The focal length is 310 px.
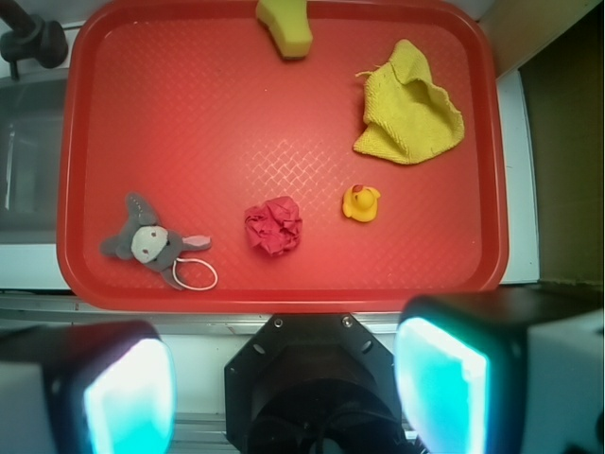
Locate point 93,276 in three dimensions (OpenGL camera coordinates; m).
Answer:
(-0.177, -0.041, -0.277)

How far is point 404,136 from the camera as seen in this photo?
26.5cm

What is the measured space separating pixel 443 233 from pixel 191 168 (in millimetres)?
241

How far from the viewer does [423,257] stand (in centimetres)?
28.5

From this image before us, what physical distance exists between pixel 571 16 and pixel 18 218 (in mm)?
505

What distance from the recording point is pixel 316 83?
291mm

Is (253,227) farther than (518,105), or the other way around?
(518,105)

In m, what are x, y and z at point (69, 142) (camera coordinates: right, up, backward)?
(-0.199, 0.081, -0.272)

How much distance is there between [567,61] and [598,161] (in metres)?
0.097

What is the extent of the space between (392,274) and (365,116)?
142 millimetres

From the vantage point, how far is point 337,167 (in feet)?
0.941

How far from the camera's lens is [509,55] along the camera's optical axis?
0.270m

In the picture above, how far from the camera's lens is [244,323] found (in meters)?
0.281

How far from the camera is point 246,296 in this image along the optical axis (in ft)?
0.901

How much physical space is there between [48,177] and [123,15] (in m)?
0.174

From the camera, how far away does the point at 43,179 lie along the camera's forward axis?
28.5 centimetres

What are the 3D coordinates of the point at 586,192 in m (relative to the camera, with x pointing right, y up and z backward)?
(0.256, 0.033, -0.242)

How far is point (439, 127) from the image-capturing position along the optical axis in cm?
28.5

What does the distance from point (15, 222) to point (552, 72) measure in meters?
0.534
